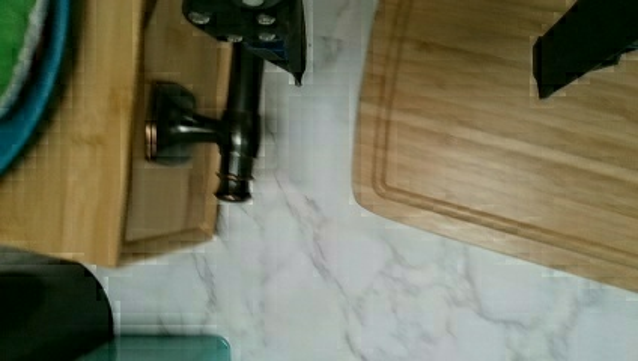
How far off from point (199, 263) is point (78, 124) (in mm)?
170

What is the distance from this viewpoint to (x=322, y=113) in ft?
1.20

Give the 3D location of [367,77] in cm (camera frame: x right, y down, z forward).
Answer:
(3.1, -7.2, 34.2)

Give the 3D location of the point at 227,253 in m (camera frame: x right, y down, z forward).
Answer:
(-0.082, 0.065, 0.387)

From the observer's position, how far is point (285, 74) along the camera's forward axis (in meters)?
0.37

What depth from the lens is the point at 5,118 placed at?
0.26 m

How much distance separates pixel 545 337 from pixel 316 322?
16.9 centimetres

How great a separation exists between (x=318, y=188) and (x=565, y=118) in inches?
7.22

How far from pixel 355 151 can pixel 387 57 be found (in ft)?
0.23

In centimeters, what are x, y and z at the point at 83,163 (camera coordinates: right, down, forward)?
(-13.7, -0.7, 26.3)

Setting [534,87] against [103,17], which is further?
[534,87]

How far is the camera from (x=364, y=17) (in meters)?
0.36

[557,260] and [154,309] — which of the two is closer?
[557,260]

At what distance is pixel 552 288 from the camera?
1.091ft

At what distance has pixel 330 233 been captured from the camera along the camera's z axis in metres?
0.37

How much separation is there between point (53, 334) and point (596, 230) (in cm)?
39.2

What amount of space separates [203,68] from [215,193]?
10.2 cm

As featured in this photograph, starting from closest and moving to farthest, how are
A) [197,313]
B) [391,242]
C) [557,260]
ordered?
[557,260] → [391,242] → [197,313]

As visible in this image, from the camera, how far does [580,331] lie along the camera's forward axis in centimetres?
32.9

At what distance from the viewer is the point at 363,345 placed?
364mm

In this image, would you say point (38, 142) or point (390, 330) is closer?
point (38, 142)

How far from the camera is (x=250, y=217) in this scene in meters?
0.38

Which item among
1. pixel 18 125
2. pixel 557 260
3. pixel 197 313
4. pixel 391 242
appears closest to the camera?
pixel 18 125
